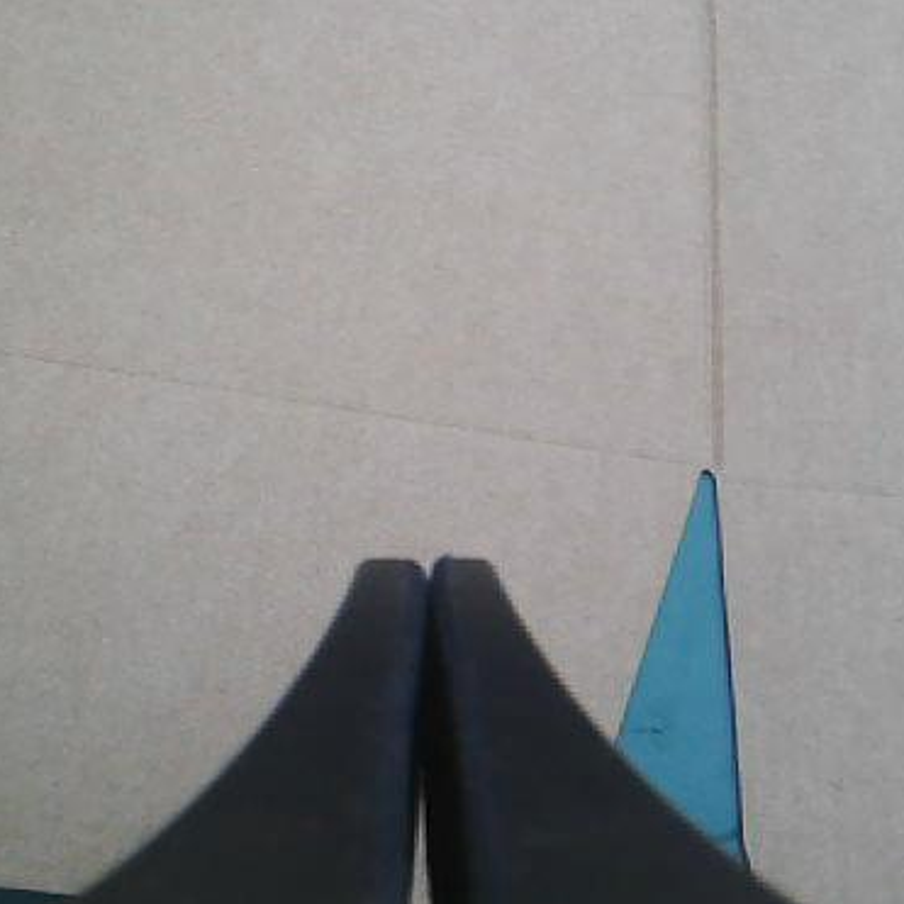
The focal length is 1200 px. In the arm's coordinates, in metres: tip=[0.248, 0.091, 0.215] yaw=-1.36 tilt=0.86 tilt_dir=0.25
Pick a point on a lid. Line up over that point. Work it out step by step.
Lid: pixel (369, 166)
Going straight down, the gripper lands at: (440, 809)
Gap right in the image ≈ -0.019 m
Gap up in the image ≈ 0.153 m
Image right, in the arm's axes = (cos(yaw), sin(yaw)) = (cos(-1.36), sin(-1.36)) = (0.209, -0.978)
Image up, in the arm's axes = (-sin(yaw), cos(yaw)) = (0.978, 0.209)
Move = gap right × image right + gap up × image up = -0.019 × (0.209, -0.978) + 0.153 × (0.978, 0.209) = (0.146, 0.051) m
Target = tip + move = (0.248, 0.091) + (0.146, 0.051) = (0.394, 0.142) m
Length of the move = √(0.146² + 0.051²) = 0.155 m
Lined up to begin with (within 0.02 m)? 0.155 ≥ 0.02, so no
